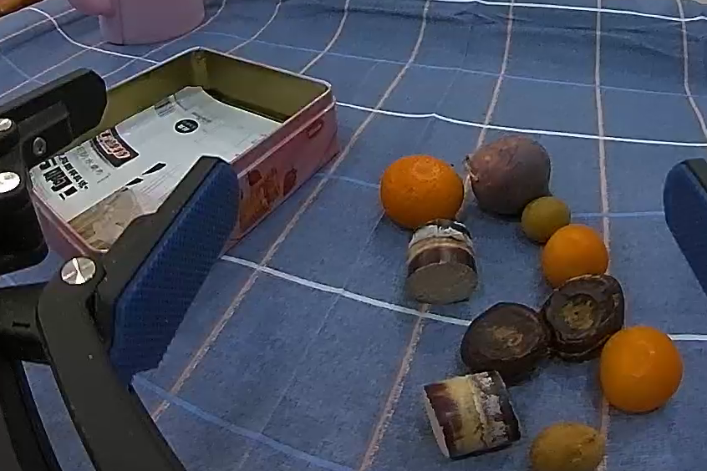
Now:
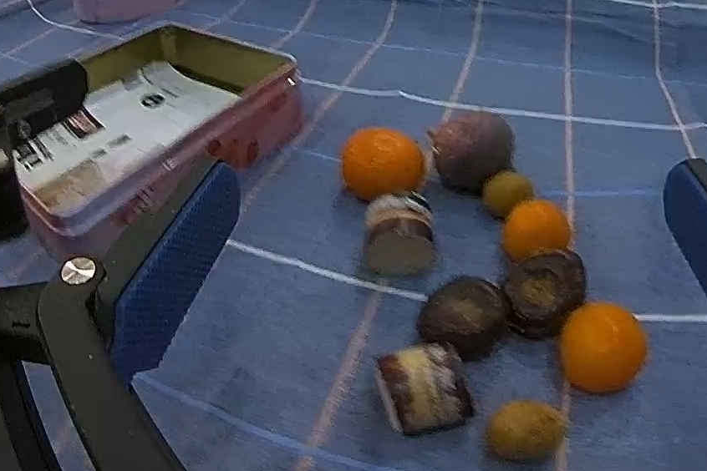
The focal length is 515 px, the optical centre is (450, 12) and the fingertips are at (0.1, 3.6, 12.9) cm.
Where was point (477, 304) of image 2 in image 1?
[518, 329]
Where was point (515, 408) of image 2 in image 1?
[557, 429]
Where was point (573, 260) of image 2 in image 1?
[612, 286]
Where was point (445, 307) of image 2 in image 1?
[487, 333]
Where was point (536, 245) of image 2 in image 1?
[575, 270]
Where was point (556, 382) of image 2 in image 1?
[596, 402]
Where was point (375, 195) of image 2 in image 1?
[416, 224]
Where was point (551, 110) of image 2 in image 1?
[584, 130]
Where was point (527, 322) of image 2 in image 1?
[567, 346]
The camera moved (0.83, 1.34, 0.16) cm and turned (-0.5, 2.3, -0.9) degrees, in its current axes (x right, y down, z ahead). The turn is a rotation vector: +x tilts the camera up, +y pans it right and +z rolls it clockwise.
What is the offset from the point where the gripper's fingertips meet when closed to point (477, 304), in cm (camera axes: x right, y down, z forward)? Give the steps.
Same point in image 1: (518, 329)
Lens distortion: too large to triangulate
Depth ~ 18.3 cm
Right of the camera ~ 1.1 cm
Down from the camera ~ 11.8 cm
From the fingertips = (right, down, depth) - fingertips = (1.1, 11.8, 18.3) - (0.1, 3.6, 12.9) = (1.0, 8.2, 5.4) cm
Would the fingertips close on that exact spot? no
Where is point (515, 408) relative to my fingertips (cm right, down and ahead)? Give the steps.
Same point in image 1: (557, 429)
Lens distortion: too large to triangulate
Depth ~ 13.9 cm
Right of the camera ~ 2.3 cm
Down from the camera ~ 13.8 cm
From the fingertips = (right, down, depth) - fingertips = (2.3, 13.8, 13.9) - (0.1, 3.6, 12.9) = (2.2, 10.2, 1.0) cm
Would the fingertips close on that exact spot? no
